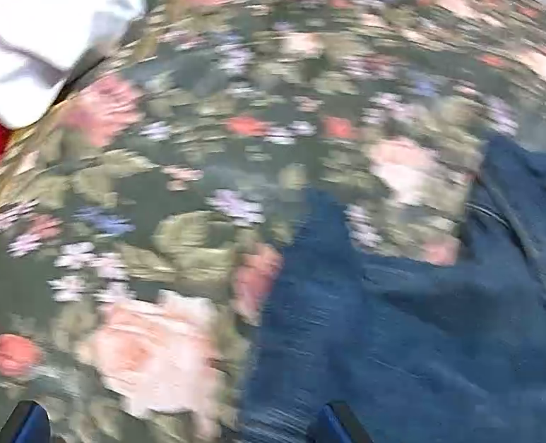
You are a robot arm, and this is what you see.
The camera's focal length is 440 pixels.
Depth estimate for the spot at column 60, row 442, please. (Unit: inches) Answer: Around 4.7 inches.
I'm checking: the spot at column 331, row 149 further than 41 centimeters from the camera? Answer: No.
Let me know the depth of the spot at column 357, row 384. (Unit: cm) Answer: About 17.3 centimeters.
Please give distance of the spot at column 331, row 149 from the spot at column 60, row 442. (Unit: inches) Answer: It's about 9.0 inches.
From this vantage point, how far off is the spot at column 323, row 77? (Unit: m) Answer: Depth: 0.308 meters.
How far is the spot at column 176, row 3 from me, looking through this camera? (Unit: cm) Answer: 40.4 centimeters, roughly.
